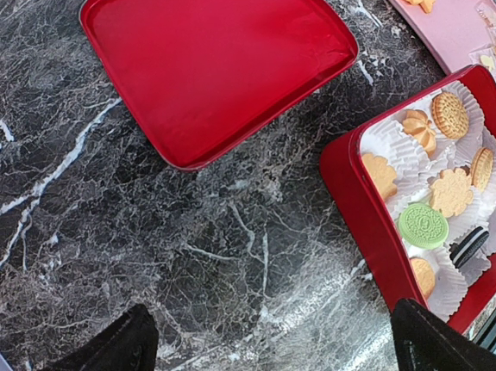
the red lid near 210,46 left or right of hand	Left
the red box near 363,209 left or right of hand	Right
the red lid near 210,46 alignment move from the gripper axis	Left by 5.0 centimetres, up by 8.5 centimetres
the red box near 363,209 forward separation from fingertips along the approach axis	9.8 centimetres
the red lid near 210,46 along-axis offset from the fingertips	17.7 centimetres
